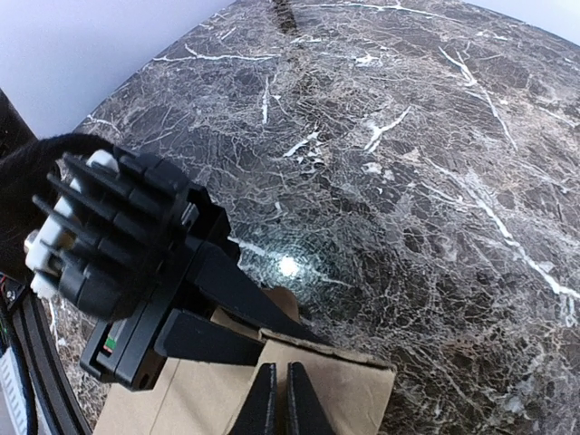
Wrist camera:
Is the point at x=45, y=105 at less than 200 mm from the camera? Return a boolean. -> false
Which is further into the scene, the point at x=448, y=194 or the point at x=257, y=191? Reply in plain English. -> Between the point at x=448, y=194 and the point at x=257, y=191, the object deeper in the scene is the point at x=257, y=191.
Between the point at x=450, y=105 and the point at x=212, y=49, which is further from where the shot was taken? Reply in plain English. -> Ranking the point at x=212, y=49 and the point at x=450, y=105 by depth, the farther comes out as the point at x=212, y=49.
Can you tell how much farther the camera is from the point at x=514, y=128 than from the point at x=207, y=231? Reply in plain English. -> The front-to-back separation from the point at x=207, y=231 back to the point at x=514, y=128 is 57 mm.
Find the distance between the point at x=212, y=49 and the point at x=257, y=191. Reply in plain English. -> The straight-line distance between the point at x=212, y=49 and the point at x=257, y=191 is 315 mm.
